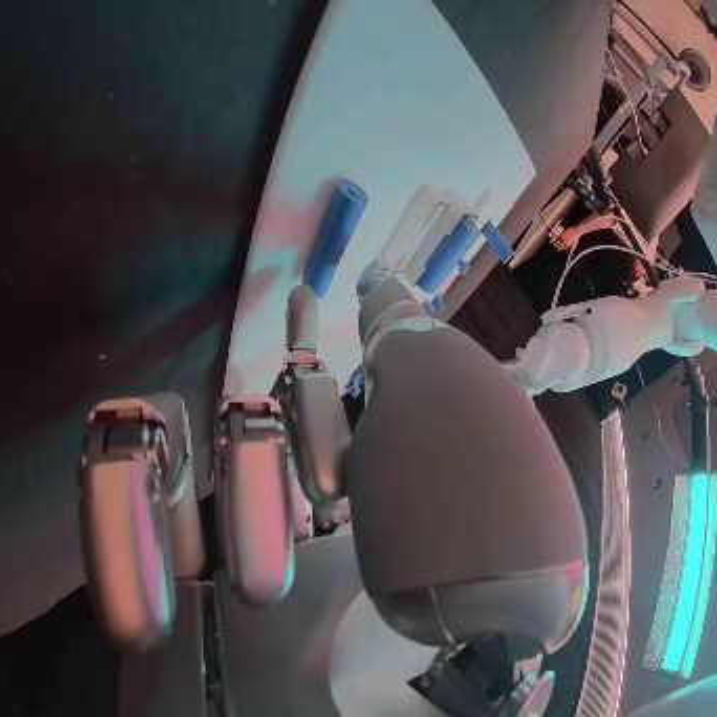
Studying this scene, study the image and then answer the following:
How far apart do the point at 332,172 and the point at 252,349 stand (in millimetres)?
96

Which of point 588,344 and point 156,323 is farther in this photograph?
point 588,344

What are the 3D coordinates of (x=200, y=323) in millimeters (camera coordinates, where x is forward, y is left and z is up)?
(123, 76, 14)

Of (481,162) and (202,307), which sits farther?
(481,162)

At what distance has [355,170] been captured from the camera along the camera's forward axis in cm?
11.8

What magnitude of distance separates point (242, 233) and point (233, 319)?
4.5cm

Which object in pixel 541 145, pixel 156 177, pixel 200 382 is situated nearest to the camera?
pixel 156 177

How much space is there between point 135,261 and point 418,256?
0.184m

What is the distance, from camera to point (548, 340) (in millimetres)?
368

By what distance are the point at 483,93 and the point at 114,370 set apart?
225mm

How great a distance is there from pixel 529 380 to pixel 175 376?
0.424 m

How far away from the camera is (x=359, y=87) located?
0.280 ft

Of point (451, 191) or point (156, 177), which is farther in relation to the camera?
point (451, 191)

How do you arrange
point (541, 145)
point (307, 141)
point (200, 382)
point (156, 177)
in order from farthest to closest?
point (541, 145), point (200, 382), point (307, 141), point (156, 177)

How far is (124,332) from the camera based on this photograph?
3.58 inches

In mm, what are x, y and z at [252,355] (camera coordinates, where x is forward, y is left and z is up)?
(169, 66, 2)

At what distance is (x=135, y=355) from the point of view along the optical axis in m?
0.103

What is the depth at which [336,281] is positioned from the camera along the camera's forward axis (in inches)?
7.20

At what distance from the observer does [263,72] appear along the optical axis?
2.55 inches

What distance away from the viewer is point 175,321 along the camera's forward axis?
0.110 metres

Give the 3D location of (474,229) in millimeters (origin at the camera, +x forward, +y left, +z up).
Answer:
(200, -90, 80)

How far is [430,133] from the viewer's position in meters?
0.130

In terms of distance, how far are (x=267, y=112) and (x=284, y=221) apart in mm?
39
